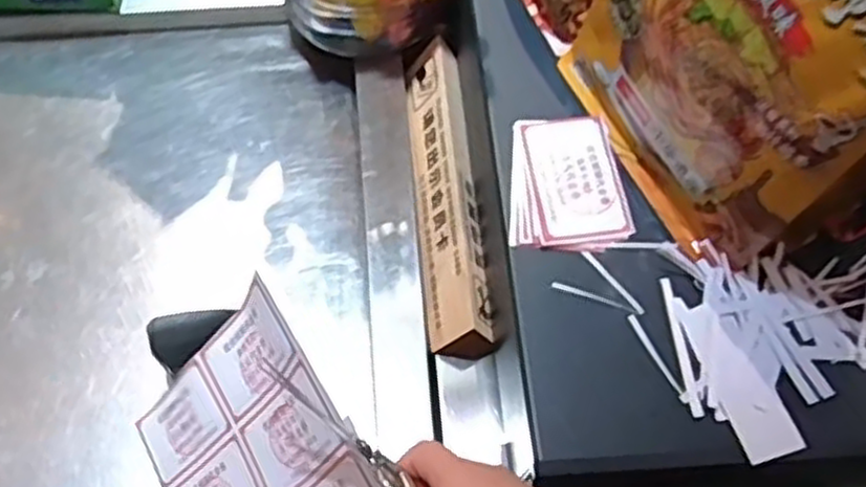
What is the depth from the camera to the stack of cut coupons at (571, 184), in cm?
52.8
